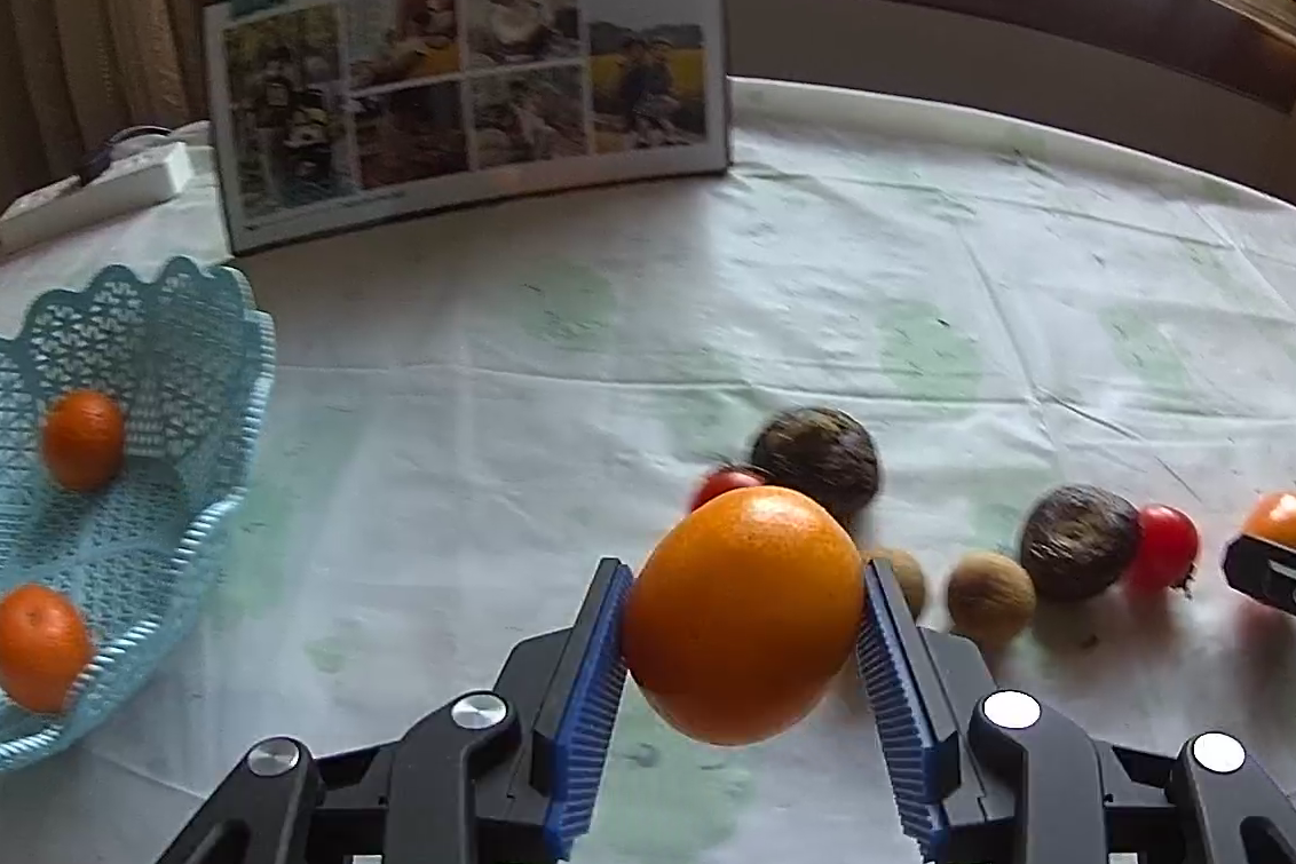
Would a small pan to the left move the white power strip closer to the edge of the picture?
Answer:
no
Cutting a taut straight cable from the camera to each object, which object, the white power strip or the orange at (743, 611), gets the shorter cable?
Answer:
the orange
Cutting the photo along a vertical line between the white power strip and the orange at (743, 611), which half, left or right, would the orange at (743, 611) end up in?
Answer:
right
